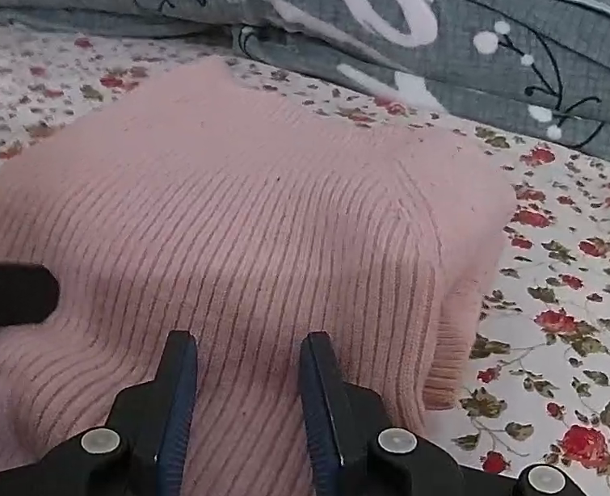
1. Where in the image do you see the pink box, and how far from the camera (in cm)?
I don't see any pink box in this image.
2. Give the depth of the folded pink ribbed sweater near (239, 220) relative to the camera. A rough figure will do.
In this image, the depth of the folded pink ribbed sweater near (239, 220) is roughly 16 centimeters.
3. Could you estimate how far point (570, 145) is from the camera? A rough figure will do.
The picture puts point (570, 145) at a depth of 40 centimeters.
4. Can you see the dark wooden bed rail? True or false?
false
